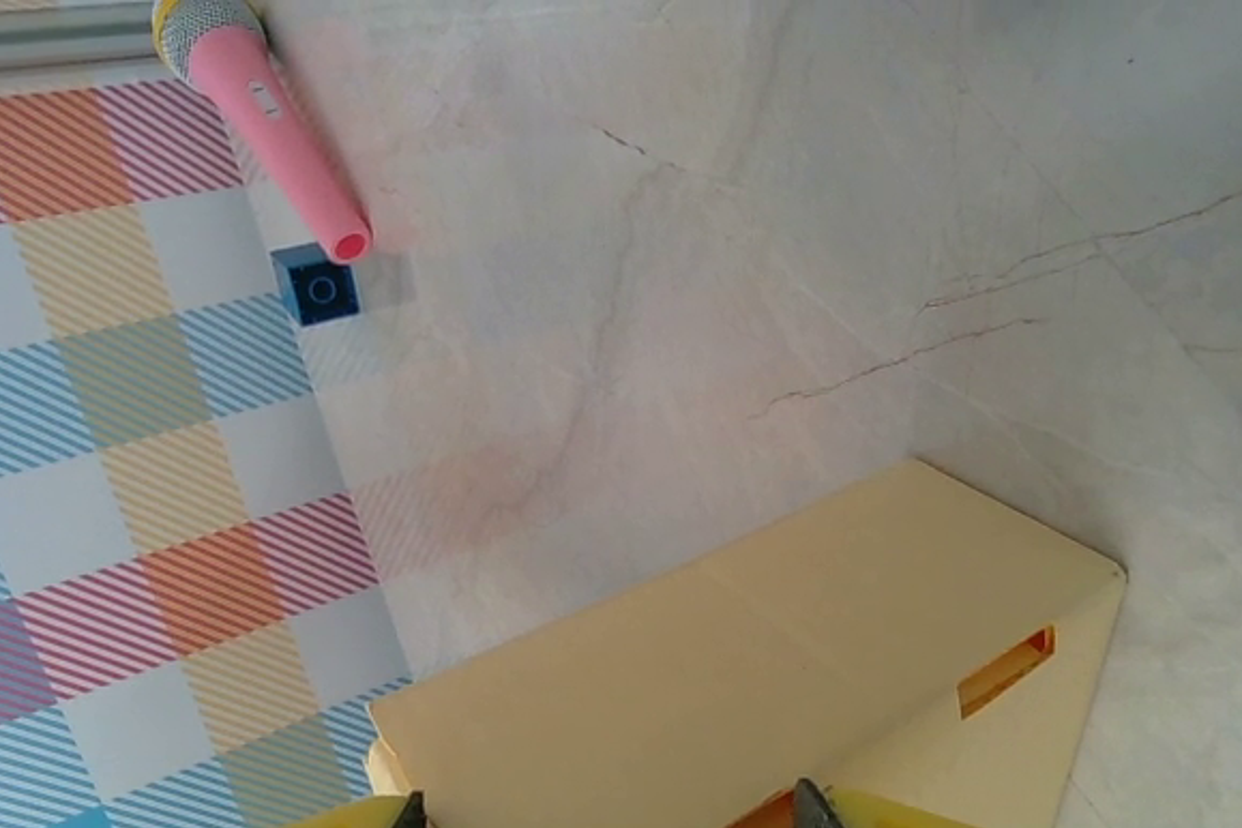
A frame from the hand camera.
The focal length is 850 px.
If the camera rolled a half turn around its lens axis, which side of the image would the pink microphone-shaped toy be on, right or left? right
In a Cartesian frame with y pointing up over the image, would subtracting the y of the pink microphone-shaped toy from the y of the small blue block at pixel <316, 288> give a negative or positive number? negative
